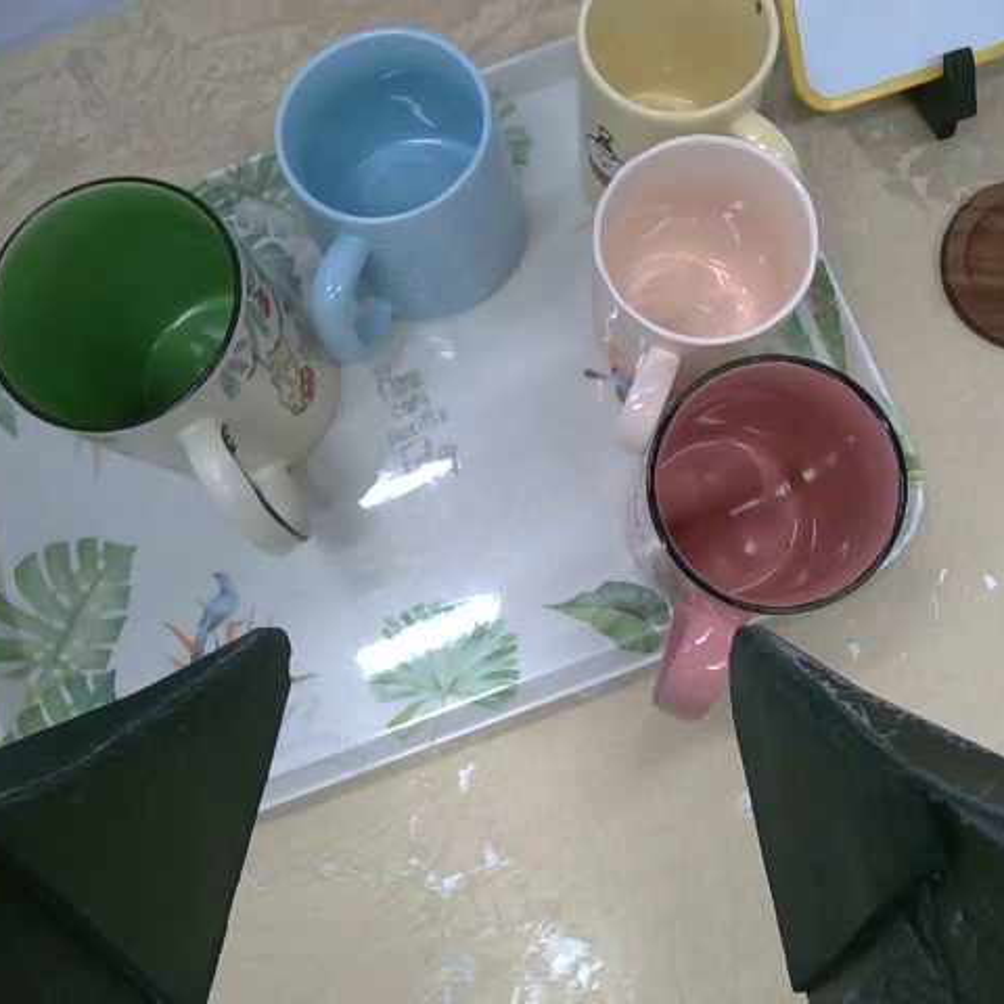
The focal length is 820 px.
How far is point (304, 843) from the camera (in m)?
0.381
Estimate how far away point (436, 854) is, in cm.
37.7
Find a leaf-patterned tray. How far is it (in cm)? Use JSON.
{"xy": [465, 590], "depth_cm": 38.8}
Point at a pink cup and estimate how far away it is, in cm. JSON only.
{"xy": [772, 492], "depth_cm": 38.0}
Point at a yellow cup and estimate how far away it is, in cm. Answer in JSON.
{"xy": [674, 67], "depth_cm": 38.7}
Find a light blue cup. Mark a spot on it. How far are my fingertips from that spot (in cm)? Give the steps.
Where the fingertips would meet: pixel (507, 646), depth: about 14.8 cm
Light blue cup: pixel (396, 162), depth: about 41.4 cm
Forward = object depth - fingertip depth = 41.4 - 14.8 = 26.6 cm
Right of the fingertips: about -7.1 cm
Down from the fingertips: about -20.2 cm
Total distance = sqrt(forward^2 + right^2 + down^2) = sqrt(26.6^2 + (-7.1)^2 + (-20.2)^2) = 34.1 cm
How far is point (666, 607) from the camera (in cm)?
38.2
